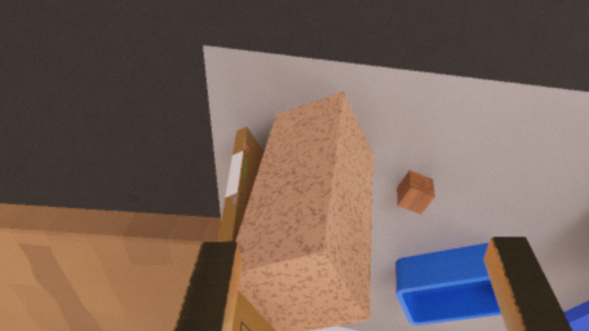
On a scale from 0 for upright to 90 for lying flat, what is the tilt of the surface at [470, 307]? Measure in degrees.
Around 0 deg
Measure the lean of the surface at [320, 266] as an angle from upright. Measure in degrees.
Around 90 deg
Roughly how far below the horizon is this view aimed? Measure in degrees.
Around 50 deg
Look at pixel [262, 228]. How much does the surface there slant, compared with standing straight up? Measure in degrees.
Around 0 deg
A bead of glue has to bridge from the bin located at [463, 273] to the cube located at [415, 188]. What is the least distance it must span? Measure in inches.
Around 2.2 in
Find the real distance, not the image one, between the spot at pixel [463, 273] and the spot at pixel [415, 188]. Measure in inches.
Around 3.1 in
